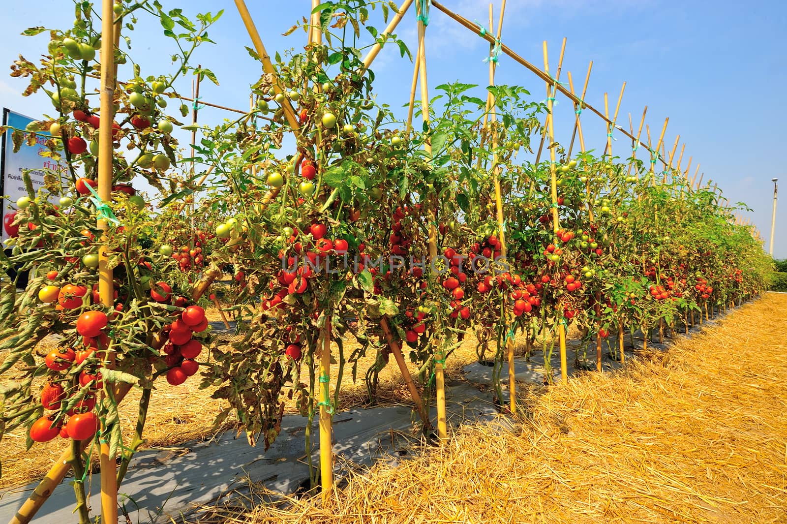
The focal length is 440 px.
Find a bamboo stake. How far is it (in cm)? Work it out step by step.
Location: (553, 210)
Opposite edges: (544, 43), (565, 382)
Size in the image = sqrt((565 - 544)^2 + (382 - 43)^2) = 340 px
Real size ≈ 195.0 cm
Distance from the camera = focal length * real size / size in the image = 440 * 195.0 / 340 = 252.4 cm
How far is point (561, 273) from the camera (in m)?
2.512
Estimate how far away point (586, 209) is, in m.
2.657
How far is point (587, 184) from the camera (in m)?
2.631
